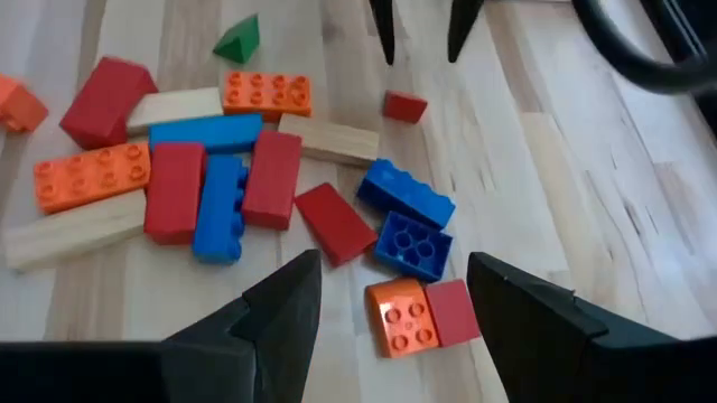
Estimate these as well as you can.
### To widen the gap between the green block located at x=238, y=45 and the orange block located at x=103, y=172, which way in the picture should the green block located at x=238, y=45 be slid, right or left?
Right.

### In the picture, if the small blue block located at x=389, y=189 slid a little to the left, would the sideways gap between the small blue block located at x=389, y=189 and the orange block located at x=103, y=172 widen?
No.

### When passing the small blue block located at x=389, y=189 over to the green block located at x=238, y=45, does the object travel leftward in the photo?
Yes.

